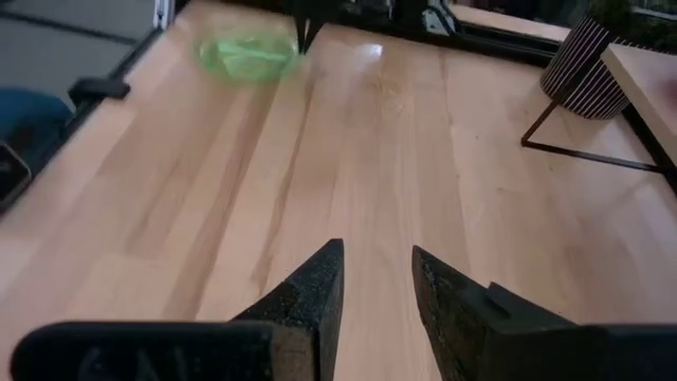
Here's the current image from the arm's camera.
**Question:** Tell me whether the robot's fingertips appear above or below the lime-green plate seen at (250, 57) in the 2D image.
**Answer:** below

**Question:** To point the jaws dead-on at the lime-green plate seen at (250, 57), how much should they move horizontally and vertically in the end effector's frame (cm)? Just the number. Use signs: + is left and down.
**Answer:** (14.0, -6.3)

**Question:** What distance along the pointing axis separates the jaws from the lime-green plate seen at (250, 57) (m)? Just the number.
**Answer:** 0.421

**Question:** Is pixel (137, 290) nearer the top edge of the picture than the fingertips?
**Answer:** no

